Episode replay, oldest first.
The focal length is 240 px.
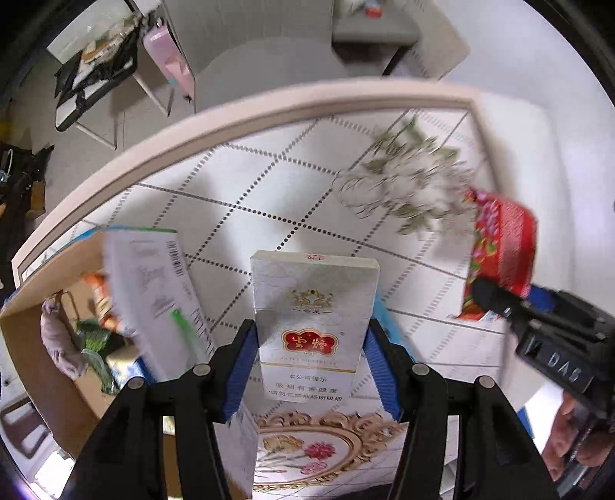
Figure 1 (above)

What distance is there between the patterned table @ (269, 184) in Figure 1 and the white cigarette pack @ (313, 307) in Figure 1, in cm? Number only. 13.9
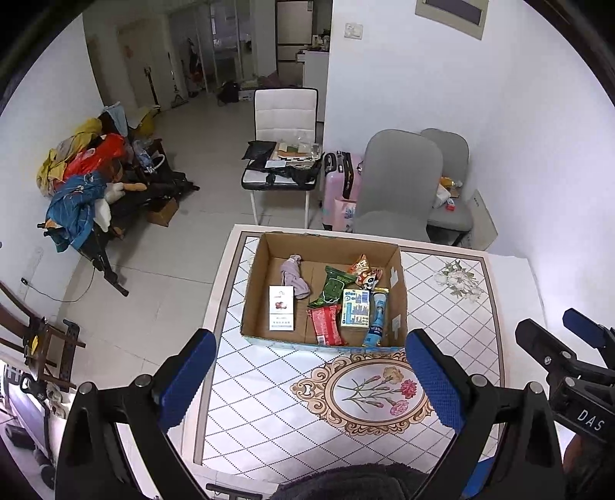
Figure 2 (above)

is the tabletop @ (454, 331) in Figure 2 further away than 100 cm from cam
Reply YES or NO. NO
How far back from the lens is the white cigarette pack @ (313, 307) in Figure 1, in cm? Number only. 10.4
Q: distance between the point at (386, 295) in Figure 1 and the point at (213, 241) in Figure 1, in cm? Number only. 17.4
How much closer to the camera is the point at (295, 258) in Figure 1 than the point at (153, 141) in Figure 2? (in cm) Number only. 152.5
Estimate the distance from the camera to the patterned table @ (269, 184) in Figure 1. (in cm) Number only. 20.2
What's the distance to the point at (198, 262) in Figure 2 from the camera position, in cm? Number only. 145.6
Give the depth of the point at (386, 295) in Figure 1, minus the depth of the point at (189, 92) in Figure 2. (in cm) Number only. -306.6
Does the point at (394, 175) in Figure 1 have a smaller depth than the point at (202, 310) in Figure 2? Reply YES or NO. YES
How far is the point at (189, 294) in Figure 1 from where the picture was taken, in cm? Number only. 19.3
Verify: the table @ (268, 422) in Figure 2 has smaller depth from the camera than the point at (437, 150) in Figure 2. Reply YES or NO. YES
